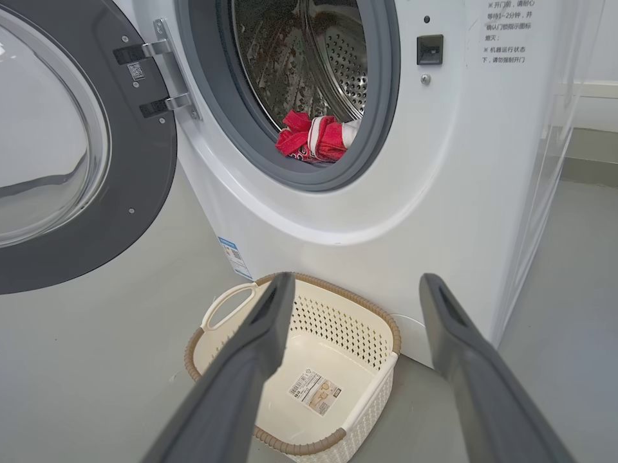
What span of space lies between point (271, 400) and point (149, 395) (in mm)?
247

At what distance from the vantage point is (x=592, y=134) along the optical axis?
0.947 metres

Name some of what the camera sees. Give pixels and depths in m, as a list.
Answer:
- washing machine [450,192]: 0.299 m
- cream basket [302,372]: 0.565 m

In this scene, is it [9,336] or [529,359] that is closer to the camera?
[529,359]

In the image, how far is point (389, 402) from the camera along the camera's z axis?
48.1cm

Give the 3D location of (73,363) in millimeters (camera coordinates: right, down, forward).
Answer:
(-519, 293, 722)

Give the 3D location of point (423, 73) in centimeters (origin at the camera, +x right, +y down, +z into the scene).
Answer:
(10.2, -14.1, 28.1)

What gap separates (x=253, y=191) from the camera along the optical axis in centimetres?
57.4

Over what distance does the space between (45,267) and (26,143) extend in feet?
0.606

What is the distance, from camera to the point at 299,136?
0.521 meters

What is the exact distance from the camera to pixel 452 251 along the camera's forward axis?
1.093ft

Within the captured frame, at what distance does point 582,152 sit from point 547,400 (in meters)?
0.820

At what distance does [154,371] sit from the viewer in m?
0.653

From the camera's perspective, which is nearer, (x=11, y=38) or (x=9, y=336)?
(x=11, y=38)

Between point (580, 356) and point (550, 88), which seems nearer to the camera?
point (550, 88)

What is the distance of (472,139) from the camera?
0.855 ft

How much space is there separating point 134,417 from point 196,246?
0.535 metres

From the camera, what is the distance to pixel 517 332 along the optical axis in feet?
1.737
